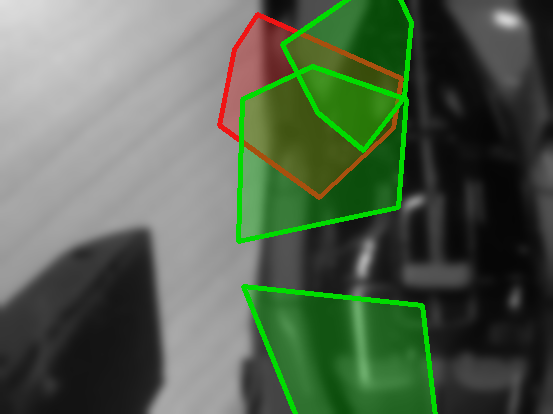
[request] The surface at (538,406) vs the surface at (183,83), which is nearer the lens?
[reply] The surface at (538,406).
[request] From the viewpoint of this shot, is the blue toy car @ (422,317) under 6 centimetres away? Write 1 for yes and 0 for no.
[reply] 0
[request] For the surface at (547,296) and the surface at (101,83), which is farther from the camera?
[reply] The surface at (101,83).
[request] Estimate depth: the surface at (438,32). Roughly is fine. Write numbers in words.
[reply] Fourteen centimetres.
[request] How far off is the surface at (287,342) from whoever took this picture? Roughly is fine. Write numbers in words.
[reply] Twelve centimetres.
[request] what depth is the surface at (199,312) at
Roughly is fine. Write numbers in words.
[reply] Fifteen centimetres.
